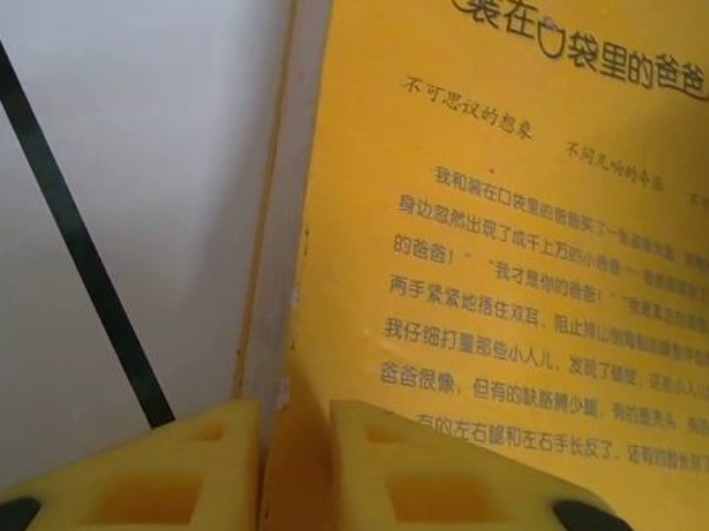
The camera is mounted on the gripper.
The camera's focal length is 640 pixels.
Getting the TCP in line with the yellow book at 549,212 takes 5.0 centimeters to the right and 1.4 centimeters up.
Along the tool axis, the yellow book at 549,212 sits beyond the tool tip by 4.2 centimeters.
